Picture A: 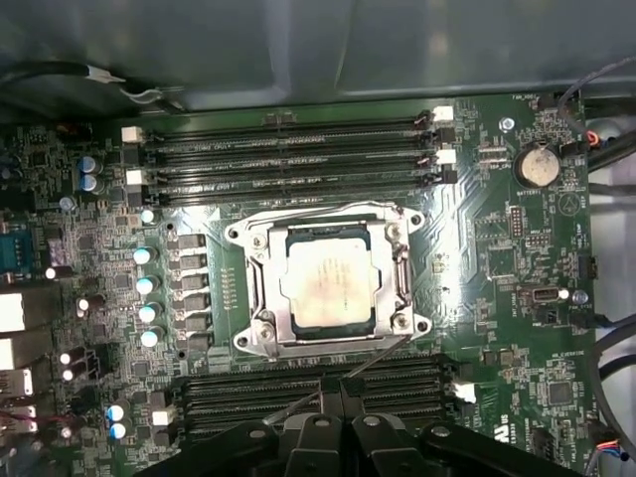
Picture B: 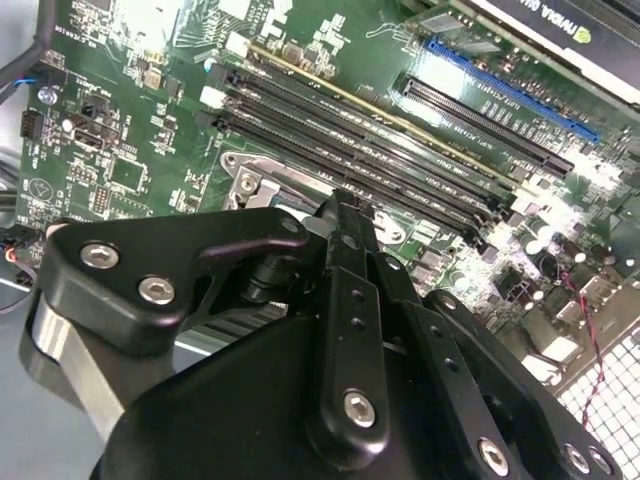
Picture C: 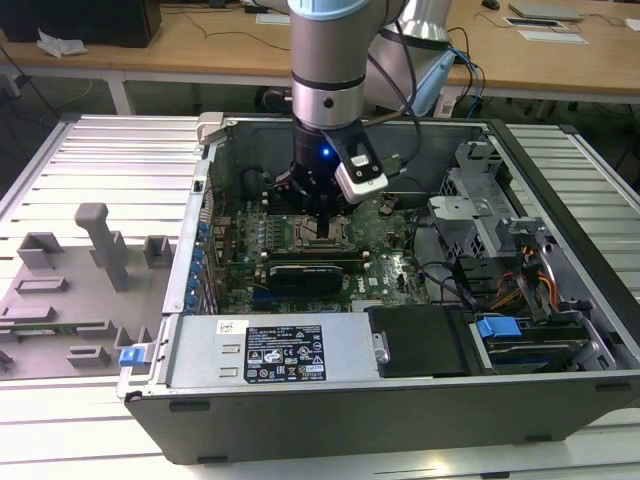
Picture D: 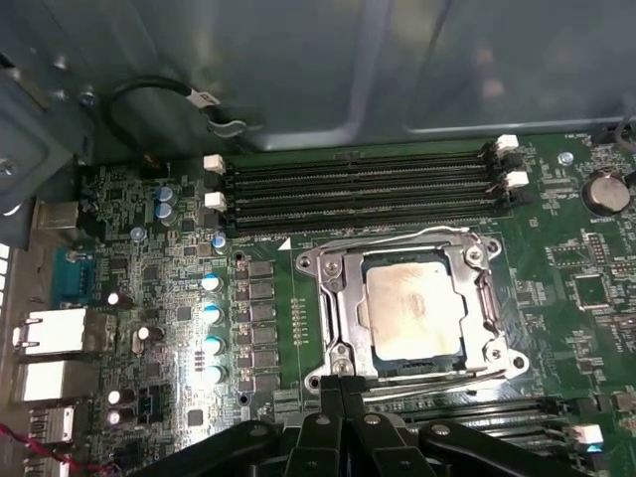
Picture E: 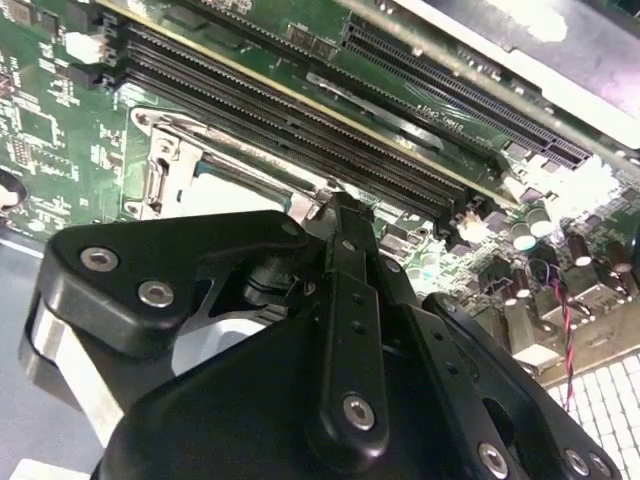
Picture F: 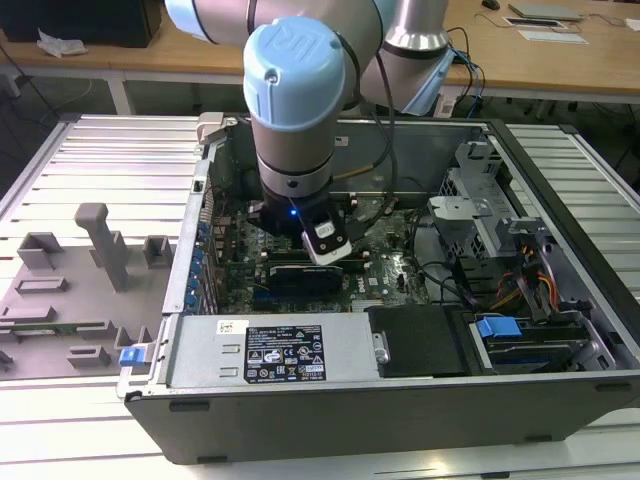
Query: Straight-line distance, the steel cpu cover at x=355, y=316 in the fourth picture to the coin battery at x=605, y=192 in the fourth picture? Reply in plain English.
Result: approx 14.6 cm
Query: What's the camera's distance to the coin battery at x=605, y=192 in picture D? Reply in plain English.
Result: That's 20.1 cm.
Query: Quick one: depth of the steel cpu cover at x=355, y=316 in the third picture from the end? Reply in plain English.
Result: About 18.0 cm from the camera.
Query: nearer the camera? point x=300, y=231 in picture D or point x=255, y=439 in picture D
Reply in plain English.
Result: Point x=255, y=439 in picture D, it seems.
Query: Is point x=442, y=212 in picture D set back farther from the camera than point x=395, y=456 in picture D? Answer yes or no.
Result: yes
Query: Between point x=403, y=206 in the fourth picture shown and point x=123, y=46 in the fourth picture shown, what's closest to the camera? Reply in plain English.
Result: Point x=123, y=46 in the fourth picture shown.
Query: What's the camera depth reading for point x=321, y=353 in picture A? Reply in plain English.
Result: The camera is 20.5 cm from point x=321, y=353 in picture A.
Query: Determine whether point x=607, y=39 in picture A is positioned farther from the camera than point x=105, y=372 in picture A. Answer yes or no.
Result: no
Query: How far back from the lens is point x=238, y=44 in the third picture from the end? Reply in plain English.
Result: Close to 14.8 cm.
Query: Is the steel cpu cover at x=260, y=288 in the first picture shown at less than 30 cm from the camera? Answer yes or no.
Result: yes
